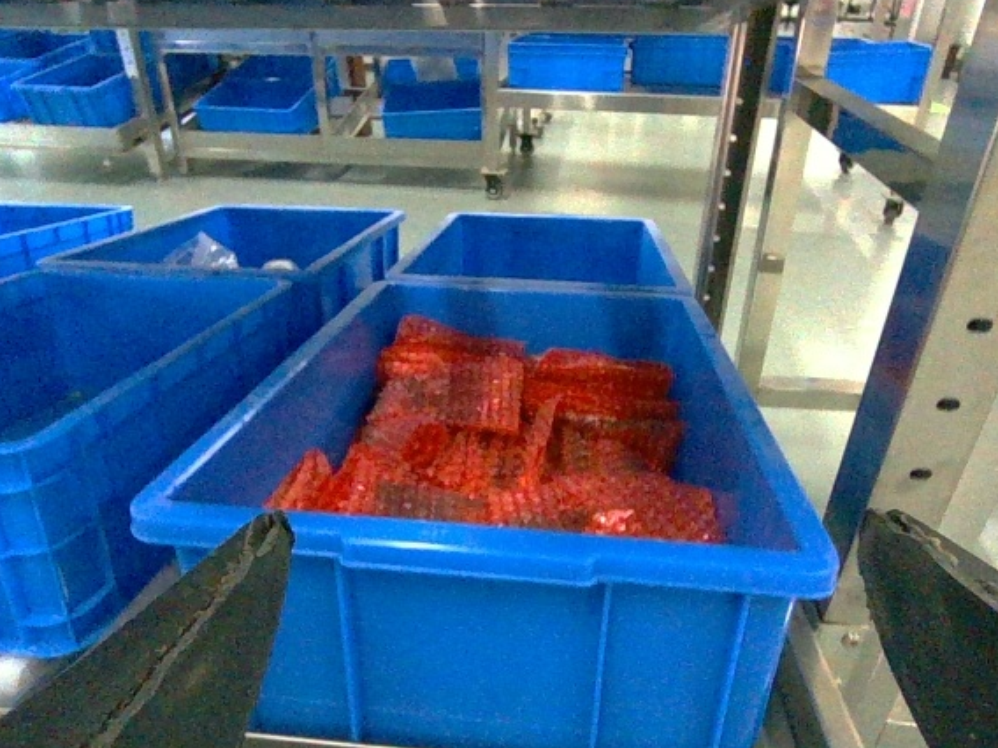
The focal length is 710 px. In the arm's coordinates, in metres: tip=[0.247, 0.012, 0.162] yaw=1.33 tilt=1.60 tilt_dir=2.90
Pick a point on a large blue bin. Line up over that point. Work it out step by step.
Large blue bin: pixel (603, 650)
Where the gripper would land: below the picture
Error right in the picture ~ 0.040 m
Error up in the picture ~ 0.172 m
Picture right, in the arm's axes = (cos(yaw), sin(yaw)) = (cos(1.33), sin(1.33)) = (0.238, 0.971)
Picture up, in the arm's axes = (-sin(yaw), cos(yaw)) = (-0.971, 0.238)
Move = error right * picture right + error up * picture up = 0.040 * (0.238, 0.971) + 0.172 * (-0.971, 0.238) = (-0.157, 0.080) m
Goal = tip + move = (0.247, 0.012) + (-0.157, 0.080) = (0.090, 0.092) m
Distance to move = sqrt((-0.157)**2 + 0.080**2) = 0.176 m
Lined up before moving (within 0.02 m)? 0.176 >= 0.02, so no
